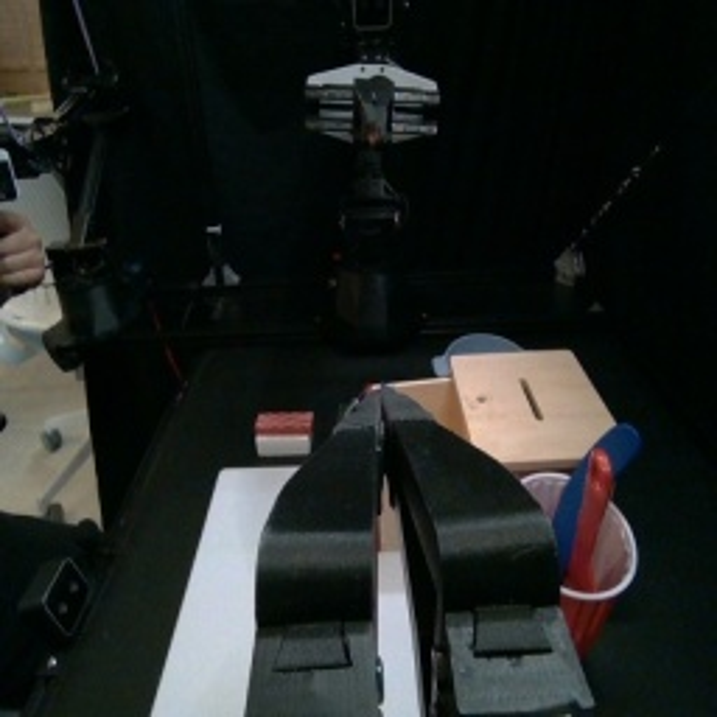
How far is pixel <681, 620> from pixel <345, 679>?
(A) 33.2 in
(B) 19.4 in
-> B
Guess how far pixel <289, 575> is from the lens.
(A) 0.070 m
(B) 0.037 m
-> A
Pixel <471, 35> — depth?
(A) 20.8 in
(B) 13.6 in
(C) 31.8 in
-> C
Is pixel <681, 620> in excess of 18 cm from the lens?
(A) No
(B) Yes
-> B
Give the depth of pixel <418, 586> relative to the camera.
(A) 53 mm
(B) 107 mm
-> B
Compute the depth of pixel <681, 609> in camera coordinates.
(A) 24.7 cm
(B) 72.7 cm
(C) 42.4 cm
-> C
